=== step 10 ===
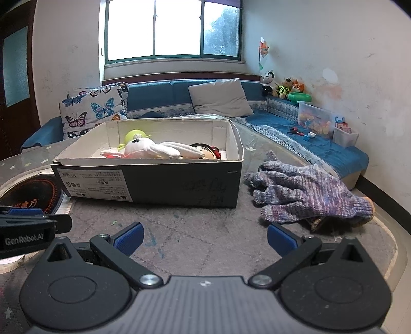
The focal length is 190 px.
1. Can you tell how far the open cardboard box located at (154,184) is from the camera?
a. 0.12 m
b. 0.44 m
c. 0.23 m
c
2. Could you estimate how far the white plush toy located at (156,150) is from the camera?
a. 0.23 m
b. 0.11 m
a
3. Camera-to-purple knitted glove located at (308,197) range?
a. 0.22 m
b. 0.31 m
a
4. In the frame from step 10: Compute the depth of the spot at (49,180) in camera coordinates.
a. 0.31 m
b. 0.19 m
a
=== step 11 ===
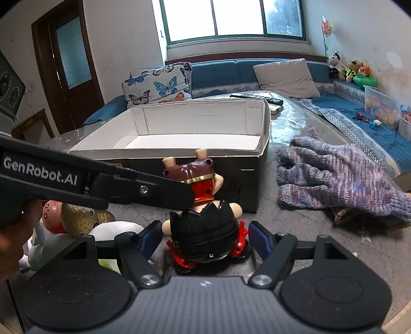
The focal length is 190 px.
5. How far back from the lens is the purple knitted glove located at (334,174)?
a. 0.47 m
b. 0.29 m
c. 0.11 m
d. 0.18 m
d
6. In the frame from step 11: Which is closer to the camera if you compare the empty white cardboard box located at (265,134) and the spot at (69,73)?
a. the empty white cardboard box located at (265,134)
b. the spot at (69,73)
a
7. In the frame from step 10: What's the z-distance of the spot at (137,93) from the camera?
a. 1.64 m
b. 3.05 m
a
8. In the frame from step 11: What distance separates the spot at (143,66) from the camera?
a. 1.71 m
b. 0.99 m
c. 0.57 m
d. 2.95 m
a
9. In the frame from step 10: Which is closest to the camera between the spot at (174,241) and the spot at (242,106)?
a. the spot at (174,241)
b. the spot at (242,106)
a
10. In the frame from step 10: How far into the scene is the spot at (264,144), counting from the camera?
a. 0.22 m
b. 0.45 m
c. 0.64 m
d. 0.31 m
b
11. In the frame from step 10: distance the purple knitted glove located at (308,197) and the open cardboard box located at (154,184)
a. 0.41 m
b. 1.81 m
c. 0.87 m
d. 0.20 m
d
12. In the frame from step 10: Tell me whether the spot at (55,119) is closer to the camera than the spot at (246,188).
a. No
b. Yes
a
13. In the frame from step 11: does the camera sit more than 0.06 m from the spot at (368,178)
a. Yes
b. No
a
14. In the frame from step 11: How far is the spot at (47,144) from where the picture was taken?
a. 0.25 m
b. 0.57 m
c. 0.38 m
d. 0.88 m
b
